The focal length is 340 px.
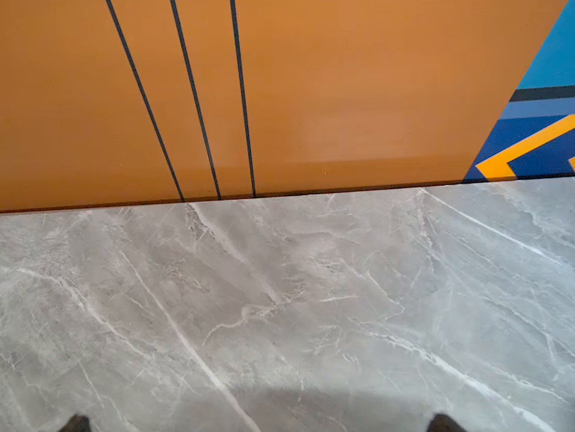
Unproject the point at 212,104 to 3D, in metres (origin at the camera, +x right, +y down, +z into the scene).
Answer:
(-0.059, -0.079, 0.265)

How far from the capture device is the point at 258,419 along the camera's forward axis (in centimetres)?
22.0

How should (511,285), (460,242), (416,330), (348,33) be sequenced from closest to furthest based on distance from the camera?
1. (348,33)
2. (416,330)
3. (511,285)
4. (460,242)

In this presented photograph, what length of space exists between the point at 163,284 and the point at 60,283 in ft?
0.291

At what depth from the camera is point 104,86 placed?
24.4 centimetres

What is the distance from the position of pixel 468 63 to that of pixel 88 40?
25.6 cm

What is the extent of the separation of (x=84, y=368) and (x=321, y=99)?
256 mm

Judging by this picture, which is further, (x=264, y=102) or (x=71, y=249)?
(x=71, y=249)

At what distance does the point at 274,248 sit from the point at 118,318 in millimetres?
135

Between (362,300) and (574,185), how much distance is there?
222mm

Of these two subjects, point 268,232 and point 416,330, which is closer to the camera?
point 416,330

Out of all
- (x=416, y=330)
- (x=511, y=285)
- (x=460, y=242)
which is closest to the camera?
(x=416, y=330)

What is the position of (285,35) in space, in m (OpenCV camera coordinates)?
(-0.002, -0.108, 0.230)

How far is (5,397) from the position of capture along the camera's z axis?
0.731 feet

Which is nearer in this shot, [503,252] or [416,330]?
[416,330]

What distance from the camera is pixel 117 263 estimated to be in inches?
11.11

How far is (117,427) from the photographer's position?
215 millimetres

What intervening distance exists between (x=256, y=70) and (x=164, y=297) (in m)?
0.174

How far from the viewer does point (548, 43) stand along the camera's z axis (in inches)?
9.96

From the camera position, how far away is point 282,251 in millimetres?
290

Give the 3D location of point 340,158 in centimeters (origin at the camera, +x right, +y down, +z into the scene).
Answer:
(4.5, -4.7, 31.8)

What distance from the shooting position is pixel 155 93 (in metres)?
0.252

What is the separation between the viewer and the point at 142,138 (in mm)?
282
